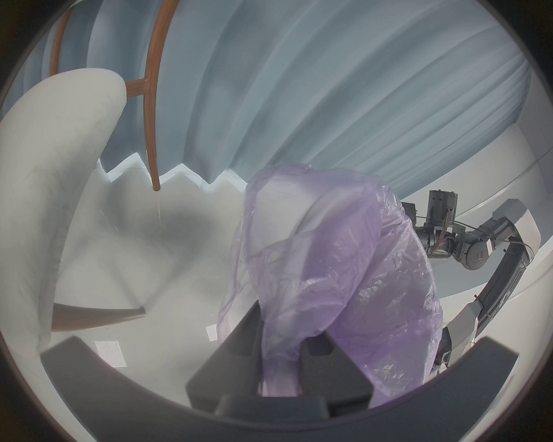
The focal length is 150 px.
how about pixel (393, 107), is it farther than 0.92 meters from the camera No.
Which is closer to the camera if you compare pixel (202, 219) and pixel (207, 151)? pixel (207, 151)
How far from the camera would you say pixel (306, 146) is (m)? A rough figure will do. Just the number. 0.59
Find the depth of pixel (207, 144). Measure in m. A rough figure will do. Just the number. 0.43
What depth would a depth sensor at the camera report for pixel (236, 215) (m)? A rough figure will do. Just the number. 0.62
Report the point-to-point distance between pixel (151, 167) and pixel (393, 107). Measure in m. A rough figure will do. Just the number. 0.95
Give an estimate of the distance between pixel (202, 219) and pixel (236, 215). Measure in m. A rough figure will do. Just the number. 0.14
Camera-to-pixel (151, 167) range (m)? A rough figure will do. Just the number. 0.35
